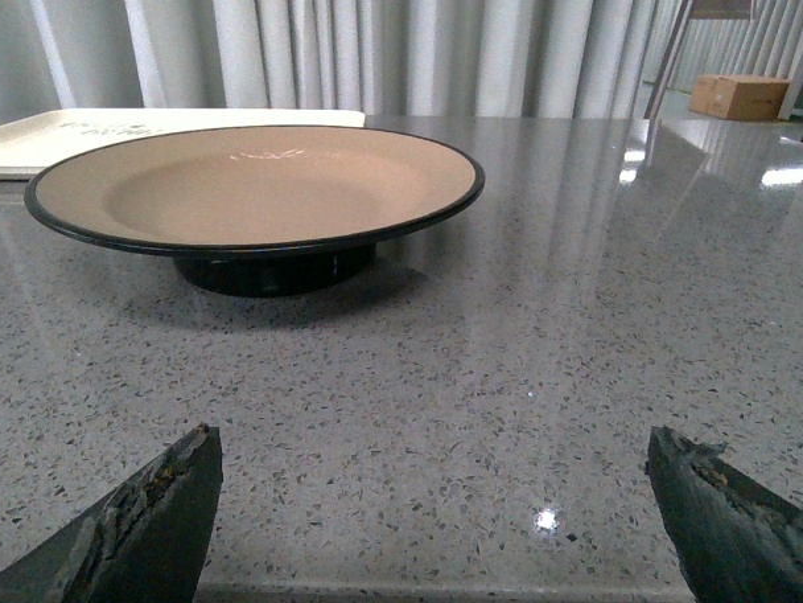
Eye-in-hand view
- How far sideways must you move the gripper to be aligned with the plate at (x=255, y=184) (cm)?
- 9.0 centimeters left
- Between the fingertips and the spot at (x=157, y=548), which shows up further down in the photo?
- the spot at (x=157, y=548)
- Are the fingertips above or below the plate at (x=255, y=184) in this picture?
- below
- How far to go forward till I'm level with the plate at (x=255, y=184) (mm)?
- 262 millimeters
